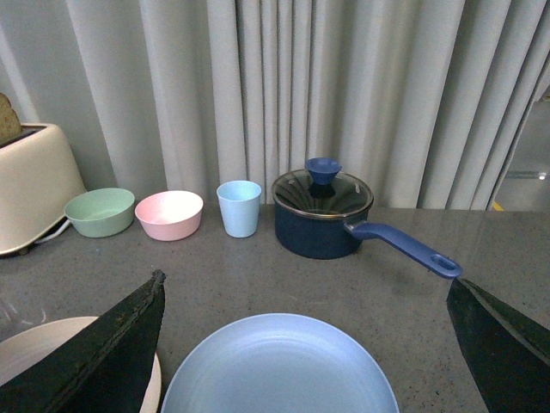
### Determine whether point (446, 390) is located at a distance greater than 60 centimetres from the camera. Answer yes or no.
no

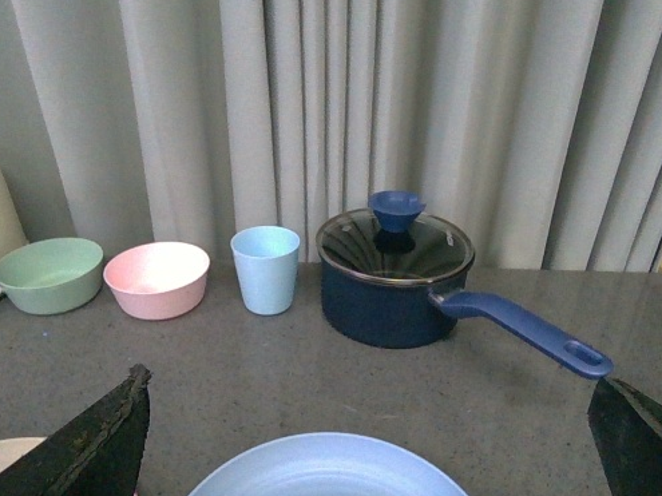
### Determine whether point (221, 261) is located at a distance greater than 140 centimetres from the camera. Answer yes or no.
no

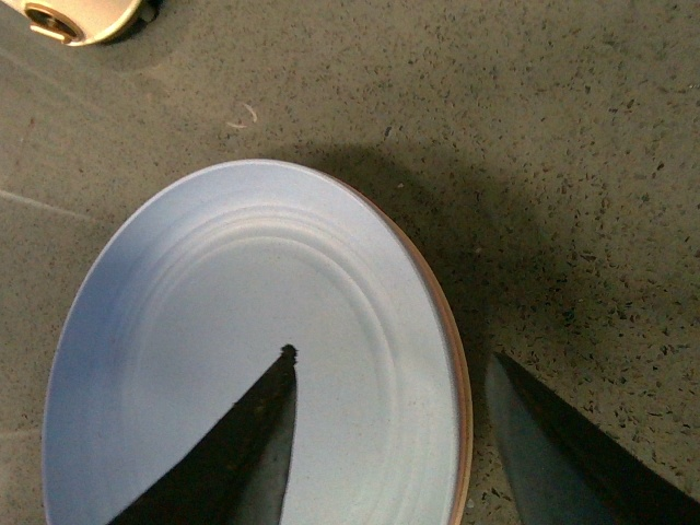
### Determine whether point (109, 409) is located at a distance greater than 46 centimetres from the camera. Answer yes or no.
no

